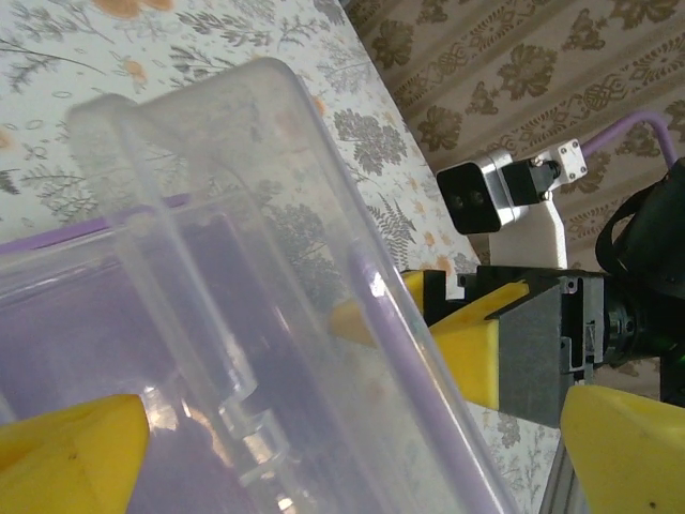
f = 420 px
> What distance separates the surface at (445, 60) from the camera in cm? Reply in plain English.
The surface at (445, 60) lies at roughly 57.5 cm from the camera.
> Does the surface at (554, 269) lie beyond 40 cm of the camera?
no
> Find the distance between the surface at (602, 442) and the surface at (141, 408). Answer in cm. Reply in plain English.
The direct distance between the surface at (602, 442) and the surface at (141, 408) works out to 9.7 cm.
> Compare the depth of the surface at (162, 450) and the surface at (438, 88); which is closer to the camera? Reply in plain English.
Between the surface at (162, 450) and the surface at (438, 88), the one closer to the camera is the surface at (162, 450).
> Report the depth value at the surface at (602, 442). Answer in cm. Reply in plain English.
Looking through the camera, the surface at (602, 442) is about 8.0 cm away.
